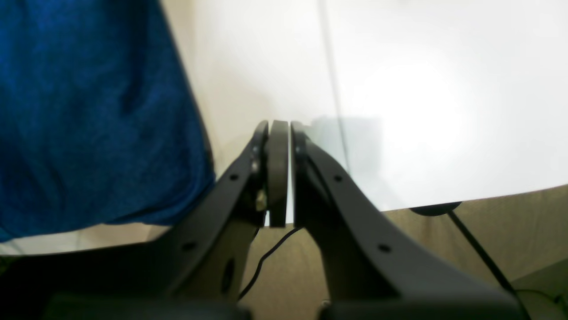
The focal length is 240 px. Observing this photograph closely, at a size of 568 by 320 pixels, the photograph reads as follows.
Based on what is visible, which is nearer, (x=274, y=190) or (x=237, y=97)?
(x=274, y=190)

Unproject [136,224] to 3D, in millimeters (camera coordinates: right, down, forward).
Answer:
(-119, 52, 196)

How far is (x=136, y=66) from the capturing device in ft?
0.465

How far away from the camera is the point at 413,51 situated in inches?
4.76

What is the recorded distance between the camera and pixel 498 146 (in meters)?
0.133

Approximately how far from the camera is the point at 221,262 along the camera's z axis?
2.49 inches

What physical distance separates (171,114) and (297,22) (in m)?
0.091

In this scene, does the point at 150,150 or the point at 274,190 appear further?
the point at 150,150

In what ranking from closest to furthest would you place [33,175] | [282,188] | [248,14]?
[282,188], [248,14], [33,175]

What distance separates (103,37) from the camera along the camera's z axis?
13.5cm

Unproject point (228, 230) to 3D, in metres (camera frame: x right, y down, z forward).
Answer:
(-0.015, 0.019, 0.066)

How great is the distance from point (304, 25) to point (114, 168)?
159 mm

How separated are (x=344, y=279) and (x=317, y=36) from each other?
0.367 feet

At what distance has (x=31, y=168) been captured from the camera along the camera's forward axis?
18.1 centimetres

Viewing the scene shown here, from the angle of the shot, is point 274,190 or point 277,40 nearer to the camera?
point 274,190

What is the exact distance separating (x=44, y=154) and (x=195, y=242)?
0.193m

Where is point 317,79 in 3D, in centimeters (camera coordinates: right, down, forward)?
(1.8, -4.4, 13.2)

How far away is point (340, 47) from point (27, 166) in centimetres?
24.0

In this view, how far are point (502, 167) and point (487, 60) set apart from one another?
6.1cm

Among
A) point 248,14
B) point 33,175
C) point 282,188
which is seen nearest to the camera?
point 282,188

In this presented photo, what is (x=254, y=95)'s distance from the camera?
14.1cm

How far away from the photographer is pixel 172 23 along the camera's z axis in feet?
0.434

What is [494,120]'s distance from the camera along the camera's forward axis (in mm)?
128
